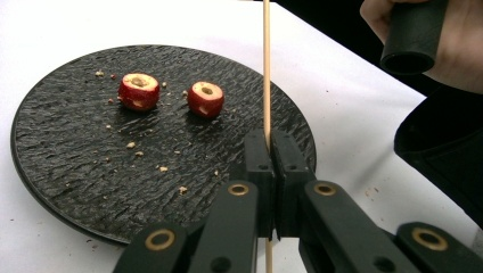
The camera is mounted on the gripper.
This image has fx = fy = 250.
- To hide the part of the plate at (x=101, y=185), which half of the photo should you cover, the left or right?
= left
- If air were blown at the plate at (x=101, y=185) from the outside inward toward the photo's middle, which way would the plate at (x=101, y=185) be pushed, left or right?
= right
